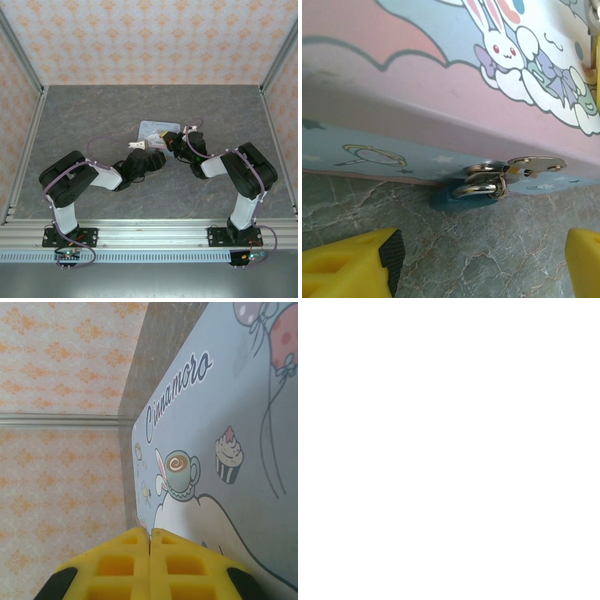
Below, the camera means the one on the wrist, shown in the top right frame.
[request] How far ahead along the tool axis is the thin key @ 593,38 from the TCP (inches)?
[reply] 1.0 in.
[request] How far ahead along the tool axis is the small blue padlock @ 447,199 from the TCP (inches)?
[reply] 0.3 in.
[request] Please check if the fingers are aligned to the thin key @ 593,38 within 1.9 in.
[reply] No.
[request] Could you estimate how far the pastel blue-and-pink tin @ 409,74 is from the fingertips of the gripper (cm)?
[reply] 7.1 cm.
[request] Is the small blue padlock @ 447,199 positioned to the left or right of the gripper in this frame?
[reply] Left.
